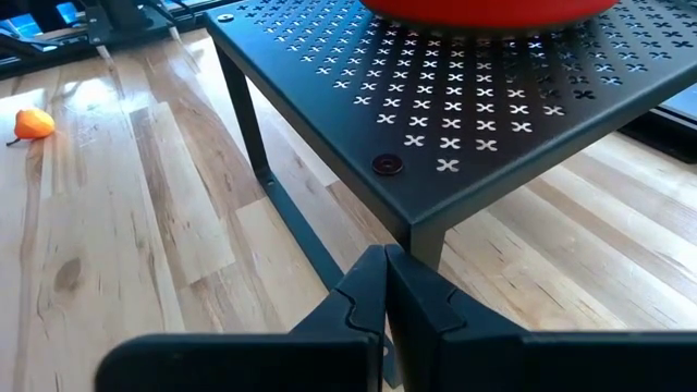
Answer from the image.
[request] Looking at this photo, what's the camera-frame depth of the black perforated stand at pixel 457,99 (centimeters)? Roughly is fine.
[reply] 13 cm.
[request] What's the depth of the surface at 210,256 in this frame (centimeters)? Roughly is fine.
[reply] 26 cm.
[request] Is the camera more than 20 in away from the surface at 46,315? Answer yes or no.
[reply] No.
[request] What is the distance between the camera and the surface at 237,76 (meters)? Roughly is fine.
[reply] 0.25 m.
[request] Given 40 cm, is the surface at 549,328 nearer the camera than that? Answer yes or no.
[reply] Yes.
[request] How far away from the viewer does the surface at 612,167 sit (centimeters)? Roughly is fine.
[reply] 29 cm.
